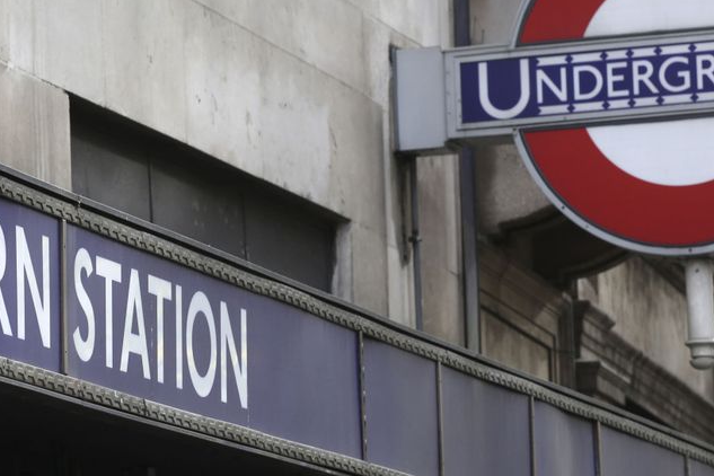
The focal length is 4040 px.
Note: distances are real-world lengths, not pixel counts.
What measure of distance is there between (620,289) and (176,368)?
1709cm

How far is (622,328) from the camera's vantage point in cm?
3143

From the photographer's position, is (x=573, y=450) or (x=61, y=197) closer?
(x=61, y=197)

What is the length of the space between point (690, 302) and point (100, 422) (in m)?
8.09

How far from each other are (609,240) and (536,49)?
3.74ft

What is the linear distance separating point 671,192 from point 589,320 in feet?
24.5

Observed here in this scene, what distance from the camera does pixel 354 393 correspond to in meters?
17.2

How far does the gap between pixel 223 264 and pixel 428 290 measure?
28.2 ft

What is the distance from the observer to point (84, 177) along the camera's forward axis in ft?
60.1

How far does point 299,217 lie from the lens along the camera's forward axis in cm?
2172

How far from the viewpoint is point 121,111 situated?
18419 millimetres

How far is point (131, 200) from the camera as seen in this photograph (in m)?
19.0

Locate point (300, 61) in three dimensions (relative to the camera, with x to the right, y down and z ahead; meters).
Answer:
(-0.30, -0.94, 21.54)

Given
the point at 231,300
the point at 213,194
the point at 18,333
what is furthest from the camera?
the point at 213,194

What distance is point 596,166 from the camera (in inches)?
866

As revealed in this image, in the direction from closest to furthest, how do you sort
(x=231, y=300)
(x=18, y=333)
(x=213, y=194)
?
(x=18, y=333) → (x=231, y=300) → (x=213, y=194)

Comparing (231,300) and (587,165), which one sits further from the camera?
(587,165)

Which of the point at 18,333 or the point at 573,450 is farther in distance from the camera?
the point at 573,450

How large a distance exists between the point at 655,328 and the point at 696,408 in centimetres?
215

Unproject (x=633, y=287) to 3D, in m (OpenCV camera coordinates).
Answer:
(2.19, 0.39, 32.11)

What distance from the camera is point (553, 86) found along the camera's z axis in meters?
22.2

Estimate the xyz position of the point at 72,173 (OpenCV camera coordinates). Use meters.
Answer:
(-1.28, -0.29, 18.15)

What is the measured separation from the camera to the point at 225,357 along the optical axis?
50.1 ft
